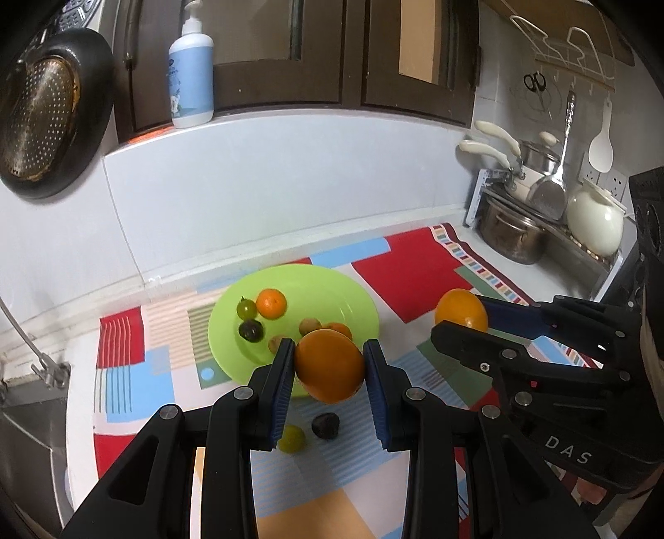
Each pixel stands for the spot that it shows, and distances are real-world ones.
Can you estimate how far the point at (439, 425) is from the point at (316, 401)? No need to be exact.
Roughly 21cm in a straight line.
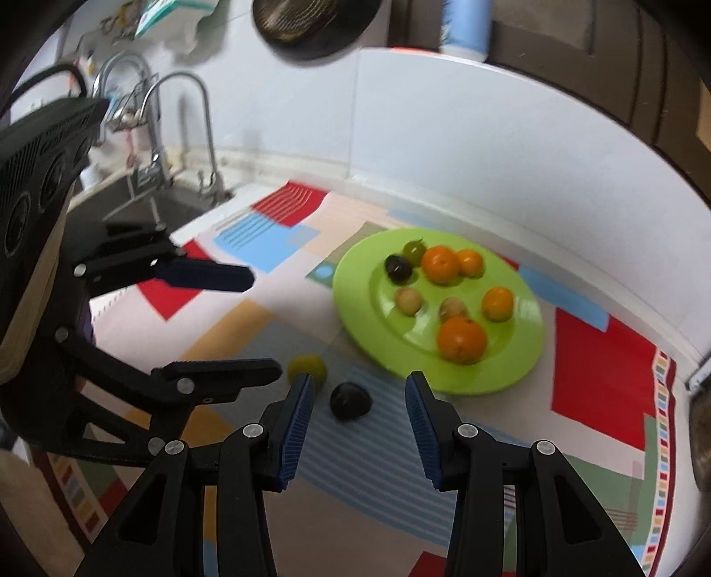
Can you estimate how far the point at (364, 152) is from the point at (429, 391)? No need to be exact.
Roughly 35cm in a straight line.
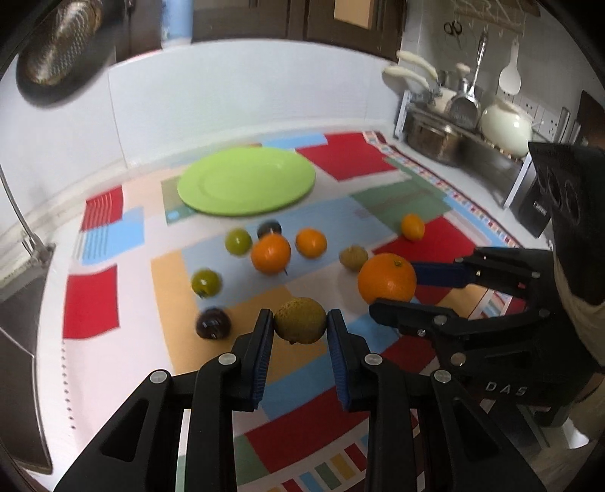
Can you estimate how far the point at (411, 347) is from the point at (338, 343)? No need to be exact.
Roughly 13cm in a straight line.
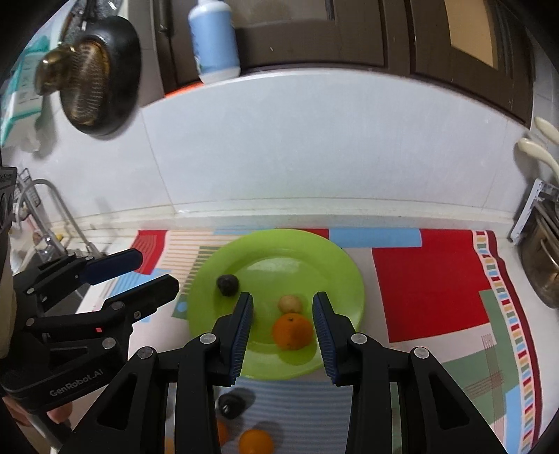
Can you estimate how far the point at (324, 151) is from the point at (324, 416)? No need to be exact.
Roughly 31cm in a straight line.
